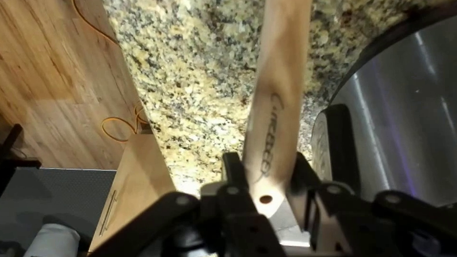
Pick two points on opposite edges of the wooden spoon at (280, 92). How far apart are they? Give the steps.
Real span: about 2.0 cm
Endpoints: (254, 89), (302, 95)
Span in pixels = sqrt((302 - 254)^2 + (95 - 89)^2) = 48 px
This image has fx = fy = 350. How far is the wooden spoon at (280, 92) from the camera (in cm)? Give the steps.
Depth = focal length * real span / span in pixels = 350 * 2.0 / 48 = 14.6 cm
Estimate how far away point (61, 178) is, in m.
2.434
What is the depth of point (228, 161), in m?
0.159
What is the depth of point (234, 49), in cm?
33.6
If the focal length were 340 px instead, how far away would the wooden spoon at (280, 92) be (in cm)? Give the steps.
Depth = focal length * real span / span in pixels = 340 * 2.0 / 48 = 14.2 cm
